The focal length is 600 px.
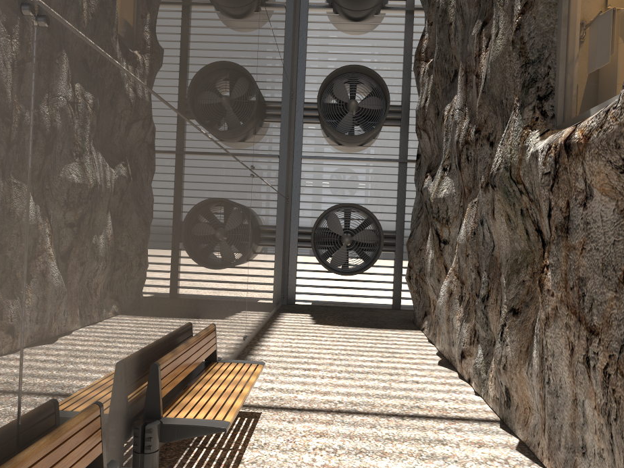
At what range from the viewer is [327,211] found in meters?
13.2

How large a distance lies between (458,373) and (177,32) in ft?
17.7

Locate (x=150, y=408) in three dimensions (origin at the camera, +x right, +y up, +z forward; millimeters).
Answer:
(-1027, -1110, 3779)

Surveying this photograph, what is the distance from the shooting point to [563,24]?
489cm

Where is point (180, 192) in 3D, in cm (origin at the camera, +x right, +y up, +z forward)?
(-102, 32, 466)

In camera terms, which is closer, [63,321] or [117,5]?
[63,321]

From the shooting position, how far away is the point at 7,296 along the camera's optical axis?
2251 mm

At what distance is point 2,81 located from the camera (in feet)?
7.09

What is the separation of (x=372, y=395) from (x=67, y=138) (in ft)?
14.9

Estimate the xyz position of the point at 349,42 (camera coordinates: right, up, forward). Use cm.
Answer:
(92, 469, 1470)

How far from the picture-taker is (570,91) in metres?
4.75

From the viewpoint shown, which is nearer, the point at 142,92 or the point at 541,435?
the point at 142,92

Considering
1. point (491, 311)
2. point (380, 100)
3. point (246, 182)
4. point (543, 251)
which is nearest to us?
point (543, 251)

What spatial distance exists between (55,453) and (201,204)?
3.21 meters

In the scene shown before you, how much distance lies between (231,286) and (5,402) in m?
4.89

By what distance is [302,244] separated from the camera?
14582mm

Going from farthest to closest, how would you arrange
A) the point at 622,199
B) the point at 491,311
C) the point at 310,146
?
the point at 310,146 → the point at 491,311 → the point at 622,199

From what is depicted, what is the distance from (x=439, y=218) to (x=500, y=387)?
11.8 ft

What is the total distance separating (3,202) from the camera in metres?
2.19

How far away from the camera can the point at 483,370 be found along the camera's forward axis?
6483mm

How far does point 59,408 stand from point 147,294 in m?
1.29

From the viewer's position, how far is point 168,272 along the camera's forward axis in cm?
441
